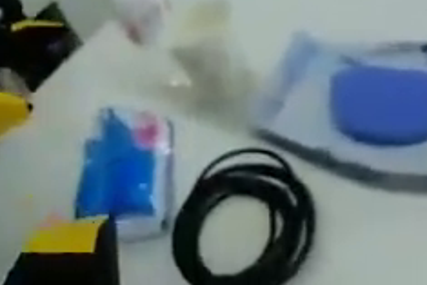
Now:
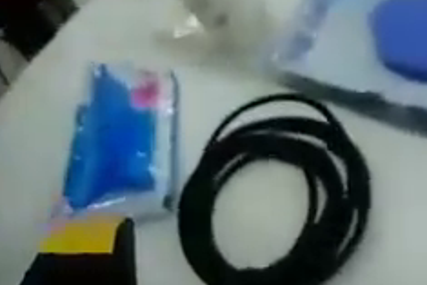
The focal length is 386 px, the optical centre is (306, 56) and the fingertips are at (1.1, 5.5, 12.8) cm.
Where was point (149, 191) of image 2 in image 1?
[150, 216]
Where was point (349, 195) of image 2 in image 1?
[298, 215]
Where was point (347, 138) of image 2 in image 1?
[302, 183]
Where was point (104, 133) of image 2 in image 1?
[112, 167]
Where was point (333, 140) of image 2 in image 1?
[292, 183]
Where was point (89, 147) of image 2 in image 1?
[100, 178]
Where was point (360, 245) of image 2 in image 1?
[308, 260]
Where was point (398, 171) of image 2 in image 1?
[340, 209]
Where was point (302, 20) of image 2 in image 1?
[275, 87]
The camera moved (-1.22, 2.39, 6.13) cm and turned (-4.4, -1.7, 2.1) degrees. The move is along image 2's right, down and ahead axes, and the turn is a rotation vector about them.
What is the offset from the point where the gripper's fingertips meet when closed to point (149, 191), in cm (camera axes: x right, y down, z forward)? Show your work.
In image 1: (150, 216)
Lens distortion: too large to triangulate
Depth by eye ≈ 20.4 cm
Right of the camera ≈ -9.2 cm
Down from the camera ≈ 8.0 cm
From the fingertips = (right, down, depth) − fingertips = (-9.2, 8.0, 20.4) − (1.1, 5.5, 12.8) = (-10.3, 2.5, 7.6) cm
Between the fingers? no
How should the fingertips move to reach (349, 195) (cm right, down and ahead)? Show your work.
In image 1: (298, 215)
Lens distortion: large, but it has little effect on this depth
Corrected for the turn = (298, 215) rotated by (4.4, 1.7, -2.1) degrees = (315, 181)
Disparity in x = 315 − 349 = -34 px
Pixels from centre = 315 − 306 = 9 px
Depth = (focal length × move right − pixels from centre × move ahead) / disparity = (386 × (-1.22) − 9 × 6.13) / (-34) = (-470.92 − 55.17) / (-34) = -526.09 / (-34) = 15.5 cm
Right of the camera ≈ 1.8 cm
Down from the camera ≈ 5.9 cm
From the fingertips = (right, down, depth) − fingertips = (1.8, 5.9, 15.5) − (1.1, 5.5, 12.8) = (0.7, 0.4, 2.7) cm
Between the fingers? no
